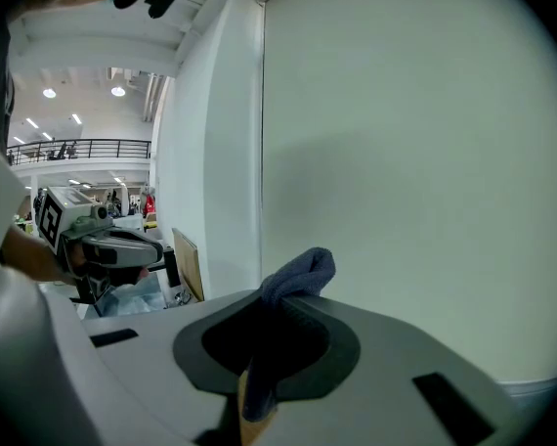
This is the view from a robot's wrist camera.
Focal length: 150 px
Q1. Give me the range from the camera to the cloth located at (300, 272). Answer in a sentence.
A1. Along the camera's viewing axis, the cloth located at (300, 272) is 0.097 m out.

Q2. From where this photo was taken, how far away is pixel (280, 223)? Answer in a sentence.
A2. The camera is separated from pixel (280, 223) by 0.519 m.

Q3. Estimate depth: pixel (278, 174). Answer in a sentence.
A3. The distance between the lens and pixel (278, 174) is 0.506 m.

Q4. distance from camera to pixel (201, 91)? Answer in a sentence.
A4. The range from the camera to pixel (201, 91) is 0.440 m.

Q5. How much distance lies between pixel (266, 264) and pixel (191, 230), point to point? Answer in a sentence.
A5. The 3D distance between pixel (266, 264) and pixel (191, 230) comes to 0.352 m.

